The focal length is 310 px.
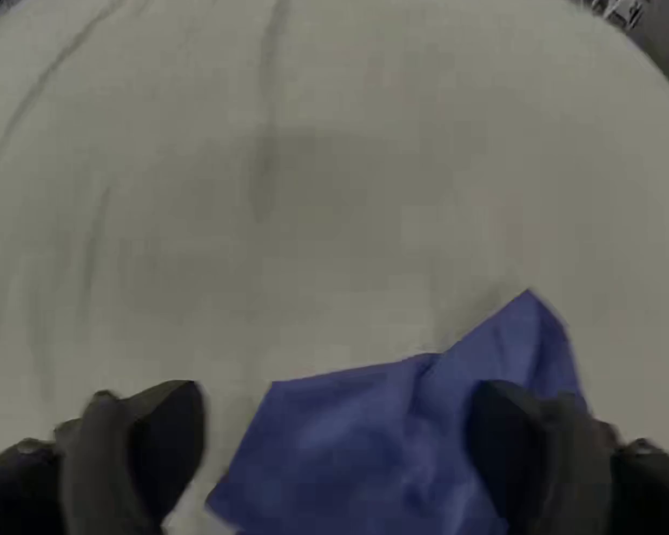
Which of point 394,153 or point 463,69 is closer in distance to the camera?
point 394,153

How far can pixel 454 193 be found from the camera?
0.162 meters

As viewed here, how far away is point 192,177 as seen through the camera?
15.5 centimetres

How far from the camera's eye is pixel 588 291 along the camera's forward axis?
0.490 feet

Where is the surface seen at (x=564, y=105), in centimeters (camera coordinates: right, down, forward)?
(22.1, -14.9, 21.1)

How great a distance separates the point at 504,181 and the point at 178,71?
249mm

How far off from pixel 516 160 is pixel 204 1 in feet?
1.186

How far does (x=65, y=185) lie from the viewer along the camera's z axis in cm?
16.0

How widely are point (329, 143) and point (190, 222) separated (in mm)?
90

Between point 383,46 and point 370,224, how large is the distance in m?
0.174

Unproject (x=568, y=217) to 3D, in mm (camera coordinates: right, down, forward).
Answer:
(154, -30, 162)

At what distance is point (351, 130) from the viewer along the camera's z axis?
0.562 feet

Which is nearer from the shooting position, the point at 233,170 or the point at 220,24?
the point at 233,170

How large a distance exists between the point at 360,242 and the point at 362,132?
6.9cm

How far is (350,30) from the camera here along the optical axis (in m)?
0.219

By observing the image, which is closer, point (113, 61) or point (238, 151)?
point (238, 151)

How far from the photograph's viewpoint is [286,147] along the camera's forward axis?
0.535ft

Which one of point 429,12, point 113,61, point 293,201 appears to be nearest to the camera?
point 293,201

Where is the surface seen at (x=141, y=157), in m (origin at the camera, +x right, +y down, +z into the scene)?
(-0.121, -0.067, 0.159)

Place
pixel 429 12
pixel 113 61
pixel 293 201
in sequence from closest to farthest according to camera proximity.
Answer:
pixel 293 201
pixel 113 61
pixel 429 12

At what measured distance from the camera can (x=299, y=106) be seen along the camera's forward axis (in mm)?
176

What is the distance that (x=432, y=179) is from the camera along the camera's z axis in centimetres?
16.3

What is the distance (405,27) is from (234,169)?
0.744ft
